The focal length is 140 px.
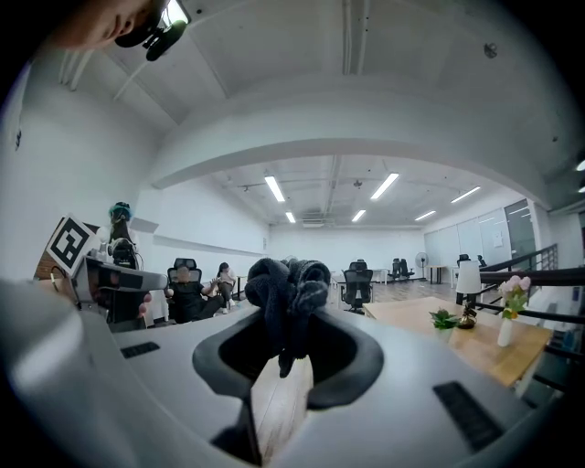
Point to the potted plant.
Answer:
[446, 320]

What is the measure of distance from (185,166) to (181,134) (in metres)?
0.67

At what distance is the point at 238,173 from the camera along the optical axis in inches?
121.19

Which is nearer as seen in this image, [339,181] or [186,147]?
[186,147]

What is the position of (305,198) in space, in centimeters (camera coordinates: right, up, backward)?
(46.9, 135.4, -477.3)

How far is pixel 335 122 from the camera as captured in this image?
97.9cm

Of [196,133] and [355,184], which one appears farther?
[355,184]

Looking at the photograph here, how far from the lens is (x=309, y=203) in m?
5.12

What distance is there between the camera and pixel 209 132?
1.19m

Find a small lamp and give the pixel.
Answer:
(469, 284)

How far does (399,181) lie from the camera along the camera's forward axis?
3403mm

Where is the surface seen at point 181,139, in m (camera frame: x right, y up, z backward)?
(-1.429, 1.258, -1.264)

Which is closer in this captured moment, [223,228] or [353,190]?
[223,228]

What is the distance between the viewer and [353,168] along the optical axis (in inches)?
129.34

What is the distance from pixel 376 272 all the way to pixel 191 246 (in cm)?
655.2

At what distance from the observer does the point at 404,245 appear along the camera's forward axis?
5213 mm

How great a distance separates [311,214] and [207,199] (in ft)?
13.47

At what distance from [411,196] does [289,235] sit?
5213mm

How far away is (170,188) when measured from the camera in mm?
1837
